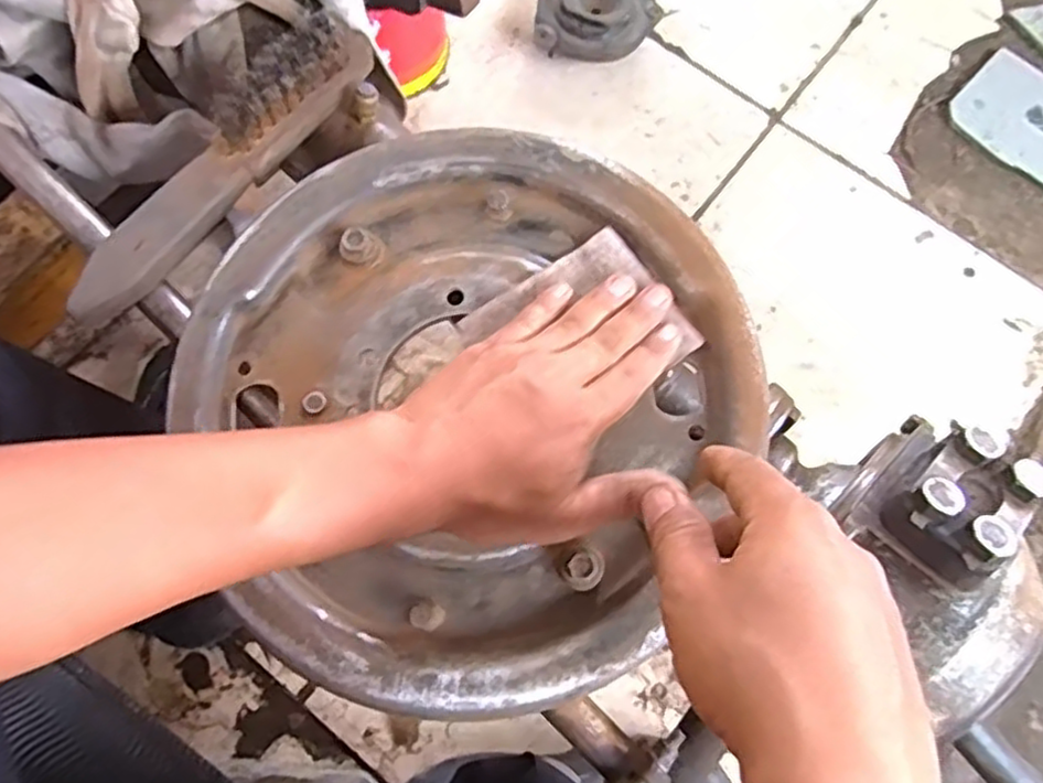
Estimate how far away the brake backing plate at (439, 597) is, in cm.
39.0
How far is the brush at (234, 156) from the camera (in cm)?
44.0
